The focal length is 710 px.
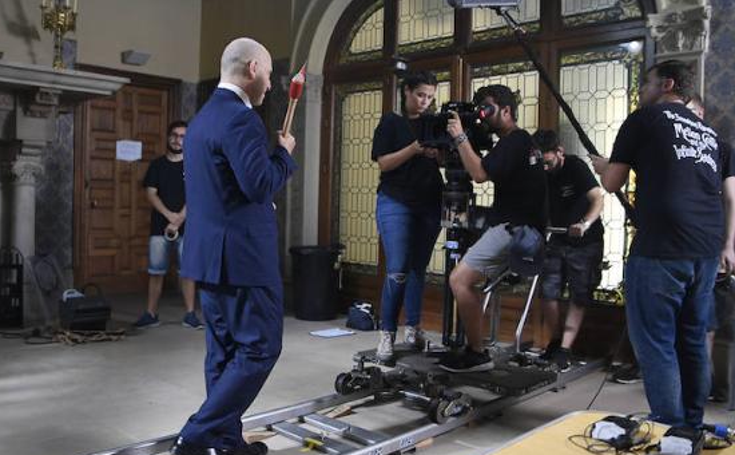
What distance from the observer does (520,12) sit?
16.6ft

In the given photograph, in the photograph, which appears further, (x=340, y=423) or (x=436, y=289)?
(x=436, y=289)

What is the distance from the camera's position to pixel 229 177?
2253mm

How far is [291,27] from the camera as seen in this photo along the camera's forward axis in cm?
651

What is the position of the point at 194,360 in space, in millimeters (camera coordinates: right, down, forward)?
(-1035, 796, 4251)

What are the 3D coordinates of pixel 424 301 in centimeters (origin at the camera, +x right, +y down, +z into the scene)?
(44, 58, 547)

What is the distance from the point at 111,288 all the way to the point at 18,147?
2013mm

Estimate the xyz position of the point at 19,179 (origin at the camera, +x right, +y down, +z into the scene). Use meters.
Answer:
(-2.69, -0.37, 5.53)

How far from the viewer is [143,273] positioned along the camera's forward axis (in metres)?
7.34

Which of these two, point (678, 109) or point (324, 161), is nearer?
point (678, 109)

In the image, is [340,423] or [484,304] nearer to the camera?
[340,423]

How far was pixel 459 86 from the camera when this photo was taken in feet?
17.5

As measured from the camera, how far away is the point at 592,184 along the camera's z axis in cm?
415

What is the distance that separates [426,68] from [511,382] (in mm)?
3099

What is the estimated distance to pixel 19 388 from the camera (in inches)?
141

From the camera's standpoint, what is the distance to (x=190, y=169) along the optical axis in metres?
2.32

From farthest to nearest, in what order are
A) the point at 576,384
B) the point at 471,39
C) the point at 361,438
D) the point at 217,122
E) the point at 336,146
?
the point at 336,146 → the point at 471,39 → the point at 576,384 → the point at 361,438 → the point at 217,122

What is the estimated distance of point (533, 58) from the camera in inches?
123

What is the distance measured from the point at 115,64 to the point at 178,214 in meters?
2.55

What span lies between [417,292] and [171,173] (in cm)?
242

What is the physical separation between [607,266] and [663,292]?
193 cm

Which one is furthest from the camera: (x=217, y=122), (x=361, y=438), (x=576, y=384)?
(x=576, y=384)

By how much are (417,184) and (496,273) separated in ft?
2.17
